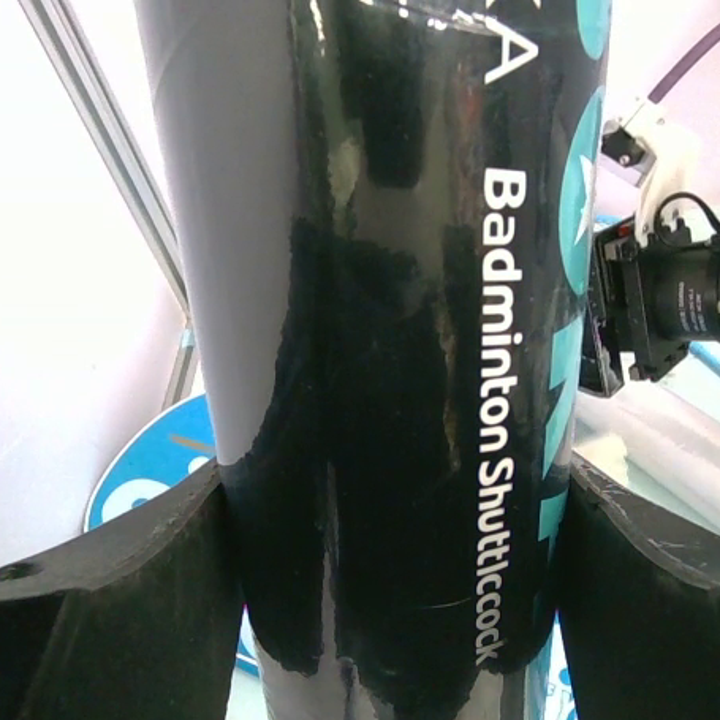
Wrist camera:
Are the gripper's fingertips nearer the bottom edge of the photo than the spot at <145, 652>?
No.
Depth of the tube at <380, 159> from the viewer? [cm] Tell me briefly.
Close to 7.1 centimetres.
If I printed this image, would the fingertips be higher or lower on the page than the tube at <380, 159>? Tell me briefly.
The fingertips are lower in the image.
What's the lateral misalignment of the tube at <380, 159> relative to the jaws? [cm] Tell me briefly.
0.2 centimetres to the left or so.
